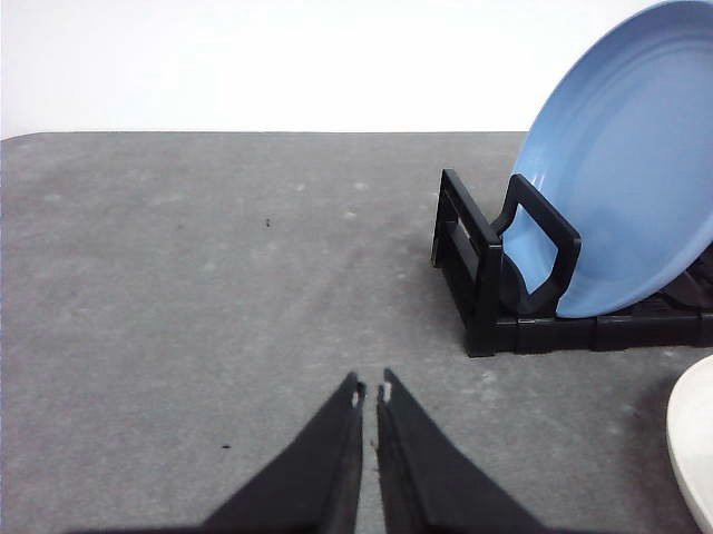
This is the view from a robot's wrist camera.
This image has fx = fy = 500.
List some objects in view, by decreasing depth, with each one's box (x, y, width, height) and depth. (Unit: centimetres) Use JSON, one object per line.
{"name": "blue plate", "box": [504, 1, 209, 316], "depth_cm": 33.6}
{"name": "black dish rack", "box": [431, 169, 282, 188], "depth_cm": 30.2}

